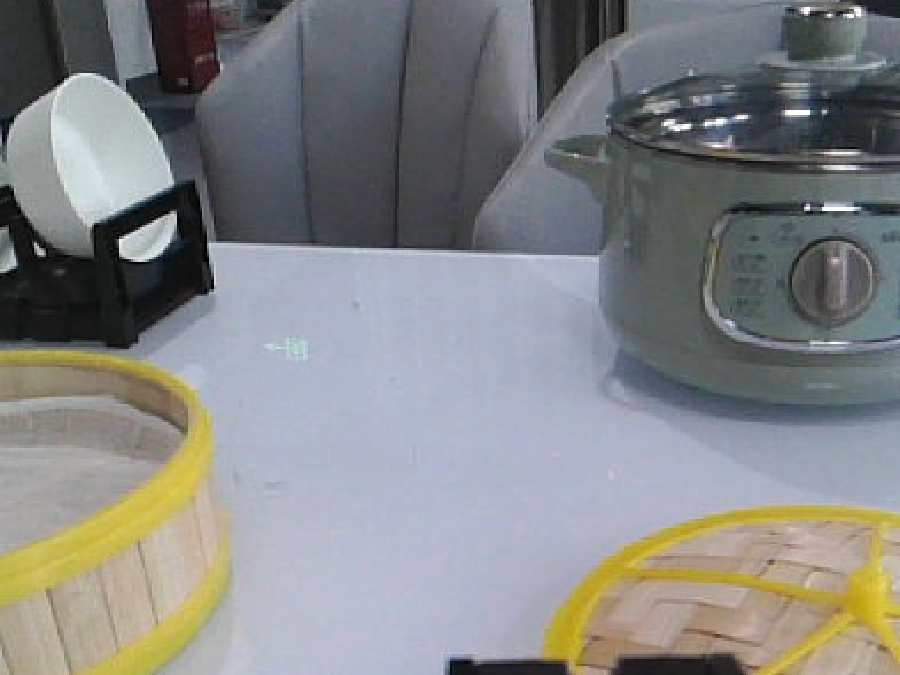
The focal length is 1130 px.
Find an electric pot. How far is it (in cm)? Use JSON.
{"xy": [820, 205], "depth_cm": 54.2}
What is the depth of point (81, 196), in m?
0.743
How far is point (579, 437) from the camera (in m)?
0.598
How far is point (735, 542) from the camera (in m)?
0.439
